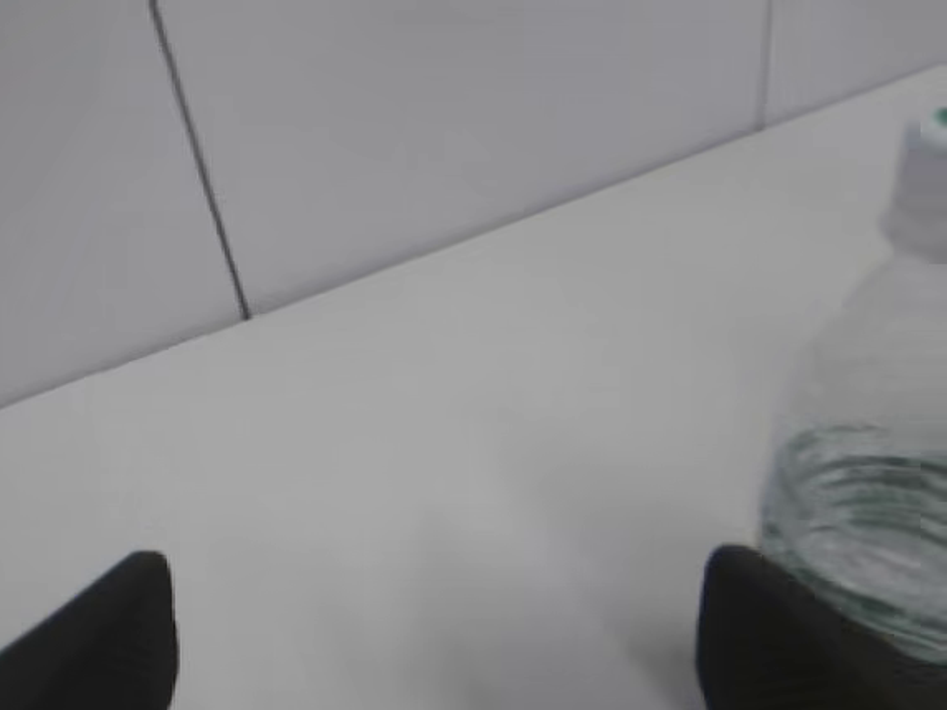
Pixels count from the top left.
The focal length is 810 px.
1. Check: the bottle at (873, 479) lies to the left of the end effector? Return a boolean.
false
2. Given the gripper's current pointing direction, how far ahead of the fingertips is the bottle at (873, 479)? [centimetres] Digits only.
4.0
